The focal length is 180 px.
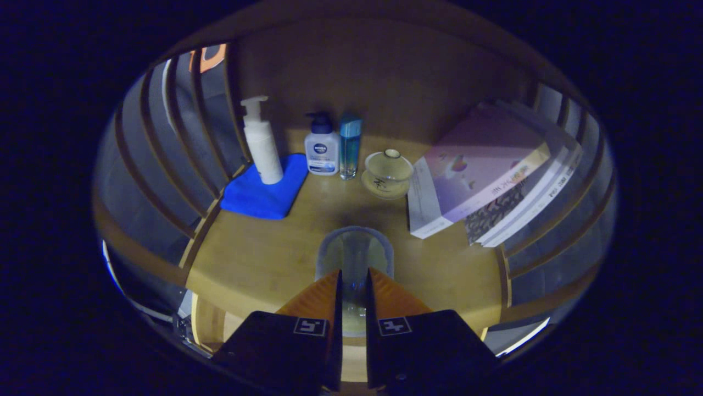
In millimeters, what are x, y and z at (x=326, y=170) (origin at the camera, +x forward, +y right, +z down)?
(323, -56, -63)

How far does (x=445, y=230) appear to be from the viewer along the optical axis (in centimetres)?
26.3

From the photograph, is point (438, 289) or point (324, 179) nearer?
point (438, 289)

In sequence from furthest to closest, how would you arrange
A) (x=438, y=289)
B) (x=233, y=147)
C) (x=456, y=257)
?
(x=233, y=147) → (x=456, y=257) → (x=438, y=289)

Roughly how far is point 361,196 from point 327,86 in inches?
8.70

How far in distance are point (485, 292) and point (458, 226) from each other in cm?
14.6

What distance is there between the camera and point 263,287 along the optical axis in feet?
0.602

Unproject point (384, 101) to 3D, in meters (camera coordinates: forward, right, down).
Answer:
(0.229, 0.043, -0.174)

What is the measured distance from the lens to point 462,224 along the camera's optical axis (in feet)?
0.897

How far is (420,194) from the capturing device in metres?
0.266

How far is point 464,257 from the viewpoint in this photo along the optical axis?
0.228 m

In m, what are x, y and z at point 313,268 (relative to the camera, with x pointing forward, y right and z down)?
(0.214, -0.057, 0.104)

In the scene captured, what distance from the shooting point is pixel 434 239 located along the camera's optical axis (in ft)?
0.827

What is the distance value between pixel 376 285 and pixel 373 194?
21.3 centimetres

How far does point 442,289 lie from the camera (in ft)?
0.639

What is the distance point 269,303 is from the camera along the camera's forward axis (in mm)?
169

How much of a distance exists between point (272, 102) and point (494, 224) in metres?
0.424

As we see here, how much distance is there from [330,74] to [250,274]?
0.352m

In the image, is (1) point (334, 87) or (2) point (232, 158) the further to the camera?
(2) point (232, 158)

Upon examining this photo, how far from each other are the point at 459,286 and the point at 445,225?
11.2cm

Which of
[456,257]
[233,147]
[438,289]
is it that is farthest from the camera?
[233,147]

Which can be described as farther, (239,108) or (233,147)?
(233,147)

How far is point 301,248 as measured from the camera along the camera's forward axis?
0.232 meters
